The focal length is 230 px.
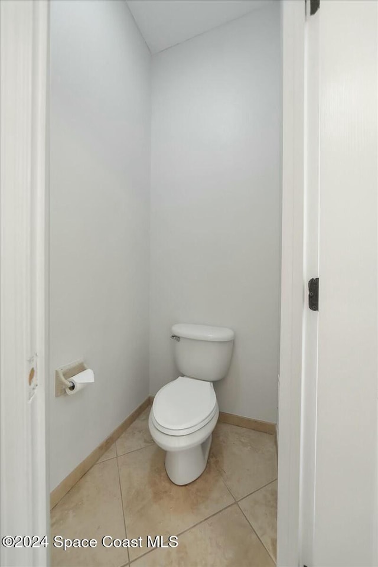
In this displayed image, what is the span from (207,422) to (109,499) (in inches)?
22.3

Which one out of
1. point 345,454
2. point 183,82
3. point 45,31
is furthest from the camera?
point 183,82

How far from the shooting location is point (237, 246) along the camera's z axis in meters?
1.56

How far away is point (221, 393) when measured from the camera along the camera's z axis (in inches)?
63.6

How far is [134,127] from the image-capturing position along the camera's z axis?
61.3 inches

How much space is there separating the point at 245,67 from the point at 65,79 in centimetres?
116

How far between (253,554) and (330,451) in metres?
0.66

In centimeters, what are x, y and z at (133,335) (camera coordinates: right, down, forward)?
(-39, 36, 160)

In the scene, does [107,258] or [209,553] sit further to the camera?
[107,258]

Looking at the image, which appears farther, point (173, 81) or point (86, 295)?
point (173, 81)

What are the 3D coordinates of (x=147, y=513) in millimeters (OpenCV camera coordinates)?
(-181, 1000, 986)

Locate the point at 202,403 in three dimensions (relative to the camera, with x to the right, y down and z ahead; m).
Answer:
(0.07, 0.62, 1.18)

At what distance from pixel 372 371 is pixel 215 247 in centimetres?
120

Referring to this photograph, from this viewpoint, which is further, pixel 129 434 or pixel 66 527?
pixel 129 434

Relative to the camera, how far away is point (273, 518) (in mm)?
968

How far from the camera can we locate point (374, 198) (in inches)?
20.1

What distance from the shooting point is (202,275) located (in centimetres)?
164

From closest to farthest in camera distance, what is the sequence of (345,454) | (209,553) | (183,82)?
1. (345,454)
2. (209,553)
3. (183,82)

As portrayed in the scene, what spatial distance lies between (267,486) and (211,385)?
1.73ft

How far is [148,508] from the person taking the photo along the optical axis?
1.01 m

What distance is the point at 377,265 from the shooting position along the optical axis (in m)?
0.51

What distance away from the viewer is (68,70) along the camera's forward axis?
1059 mm

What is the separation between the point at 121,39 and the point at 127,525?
256 cm
